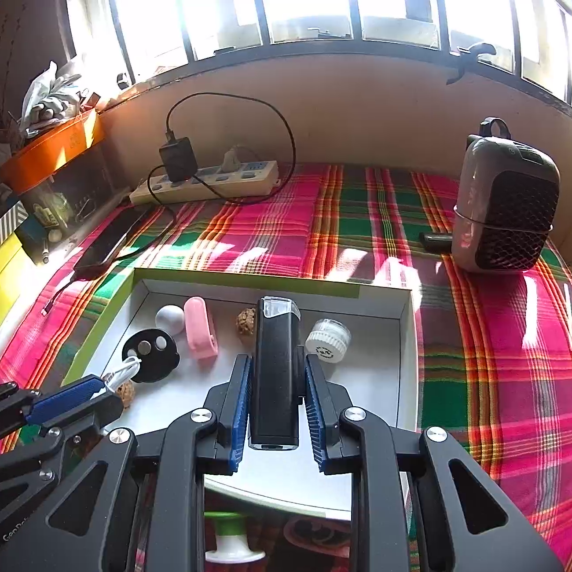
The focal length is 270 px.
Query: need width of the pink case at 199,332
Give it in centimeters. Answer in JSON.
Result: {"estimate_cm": 2.0}
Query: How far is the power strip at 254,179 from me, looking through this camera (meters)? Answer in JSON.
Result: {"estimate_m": 0.347}
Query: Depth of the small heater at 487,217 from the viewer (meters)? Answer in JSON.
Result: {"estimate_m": 0.163}
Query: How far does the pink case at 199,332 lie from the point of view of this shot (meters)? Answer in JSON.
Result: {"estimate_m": 0.189}
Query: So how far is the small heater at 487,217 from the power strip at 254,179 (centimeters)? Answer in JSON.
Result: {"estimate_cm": 28.7}
